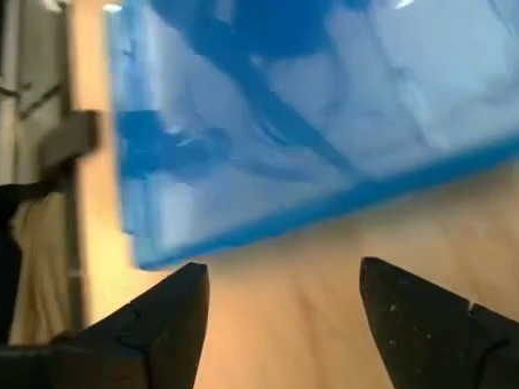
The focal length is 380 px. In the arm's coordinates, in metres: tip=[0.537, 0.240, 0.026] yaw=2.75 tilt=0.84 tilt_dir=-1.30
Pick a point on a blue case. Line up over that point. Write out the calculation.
Blue case: at (306, 108)
Going straight down, the gripper lands at: (322, 278)
Offset right in the image ~ -0.001 m
Offset up in the image ~ 0.063 m
Image right, in the arm's axes = (cos(yaw), sin(yaw)) = (cos(2.75), sin(2.75)) = (-0.924, 0.382)
Image up, in the arm's axes = (-sin(yaw), cos(yaw)) = (-0.382, -0.924)
Move = offset right * image right + offset up * image up = -0.001 * (-0.924, 0.382) + 0.063 * (-0.382, -0.924) = (-0.023, -0.059) m
New position = tip + move = (0.537, 0.240) + (-0.023, -0.059) = (0.514, 0.181) m
Length of the move = sqrt((-0.023)**2 + (-0.059)**2) = 0.063 m
Lined up already (within 0.02 m)? 0.063 >= 0.02, so no
